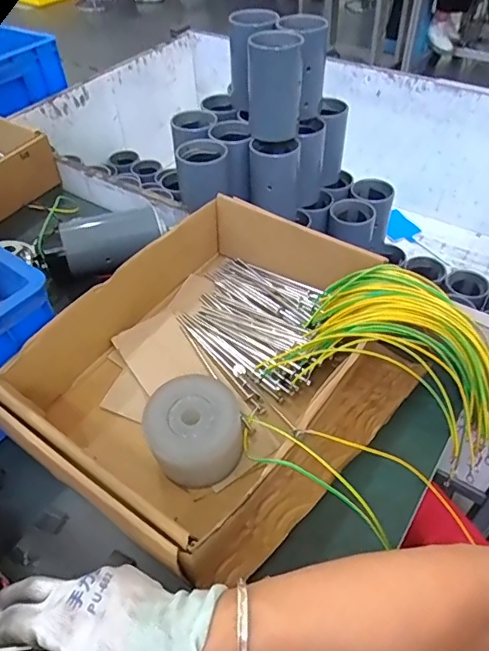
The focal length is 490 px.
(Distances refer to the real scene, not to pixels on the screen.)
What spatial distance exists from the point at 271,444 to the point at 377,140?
2.812 ft

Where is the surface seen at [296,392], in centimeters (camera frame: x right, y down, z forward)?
(5.6, 7.2, 53.3)

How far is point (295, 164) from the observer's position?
0.735 m

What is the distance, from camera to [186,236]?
632 mm

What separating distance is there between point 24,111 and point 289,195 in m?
0.583

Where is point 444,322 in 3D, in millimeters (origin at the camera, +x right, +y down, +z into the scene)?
(200, -3, 492)

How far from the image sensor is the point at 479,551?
1.106 feet

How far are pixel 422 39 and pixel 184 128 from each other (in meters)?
2.246

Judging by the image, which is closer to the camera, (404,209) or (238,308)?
(238,308)

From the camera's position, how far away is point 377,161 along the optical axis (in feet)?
3.721

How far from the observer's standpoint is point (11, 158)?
2.517 feet

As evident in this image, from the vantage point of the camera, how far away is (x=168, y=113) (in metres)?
1.268

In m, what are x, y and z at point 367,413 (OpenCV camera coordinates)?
(0.131, 0.093, 0.523)

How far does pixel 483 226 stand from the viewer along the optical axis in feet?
3.736

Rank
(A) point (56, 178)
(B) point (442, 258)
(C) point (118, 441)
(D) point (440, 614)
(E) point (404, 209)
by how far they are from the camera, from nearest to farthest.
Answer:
(D) point (440, 614) → (C) point (118, 441) → (A) point (56, 178) → (B) point (442, 258) → (E) point (404, 209)

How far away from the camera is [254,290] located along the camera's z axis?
0.620 meters

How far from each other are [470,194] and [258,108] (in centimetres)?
61.6

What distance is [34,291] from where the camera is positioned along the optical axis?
0.470m

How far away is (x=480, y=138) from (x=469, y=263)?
25.1 cm

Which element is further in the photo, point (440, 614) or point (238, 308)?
point (238, 308)

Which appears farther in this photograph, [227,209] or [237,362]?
[227,209]

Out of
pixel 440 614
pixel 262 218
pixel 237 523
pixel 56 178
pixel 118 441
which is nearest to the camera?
pixel 440 614

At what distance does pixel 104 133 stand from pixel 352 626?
43.49 inches
